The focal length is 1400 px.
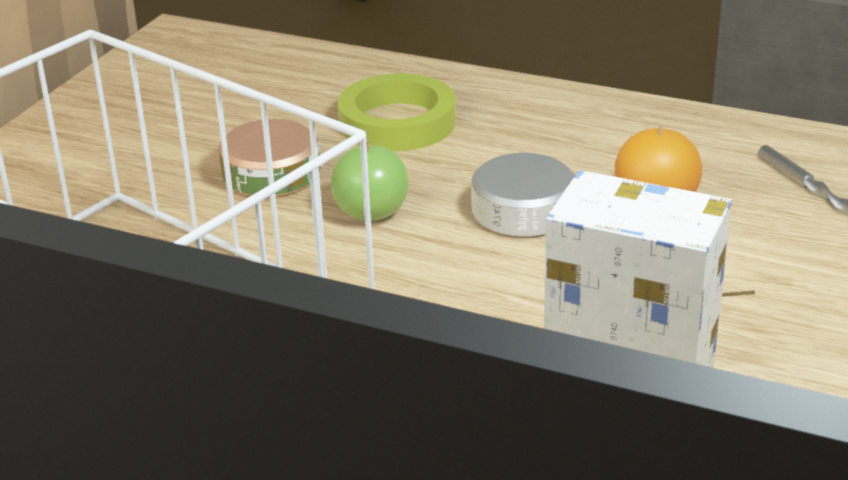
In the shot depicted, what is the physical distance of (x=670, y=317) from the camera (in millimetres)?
848

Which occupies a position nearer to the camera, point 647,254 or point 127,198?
point 647,254

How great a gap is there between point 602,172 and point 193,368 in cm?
73.9

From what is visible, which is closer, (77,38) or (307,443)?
(307,443)

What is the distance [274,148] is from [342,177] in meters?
0.093

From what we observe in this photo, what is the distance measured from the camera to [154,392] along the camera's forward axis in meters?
0.530

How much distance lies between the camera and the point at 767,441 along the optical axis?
0.423 meters

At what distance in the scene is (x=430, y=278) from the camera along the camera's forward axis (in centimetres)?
107.9

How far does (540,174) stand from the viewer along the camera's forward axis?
113.7cm

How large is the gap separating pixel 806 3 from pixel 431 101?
126.7 cm

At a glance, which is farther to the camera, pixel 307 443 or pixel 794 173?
pixel 794 173

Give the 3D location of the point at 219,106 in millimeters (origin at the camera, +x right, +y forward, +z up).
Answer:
(-152, 1040, 99)

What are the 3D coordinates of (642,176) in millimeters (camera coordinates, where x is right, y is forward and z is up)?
(173, 1113, 50)

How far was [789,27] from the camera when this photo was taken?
2.399 meters

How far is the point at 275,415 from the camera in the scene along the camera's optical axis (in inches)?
20.02

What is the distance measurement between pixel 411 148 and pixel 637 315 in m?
0.434

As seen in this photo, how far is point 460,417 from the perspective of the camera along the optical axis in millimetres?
471

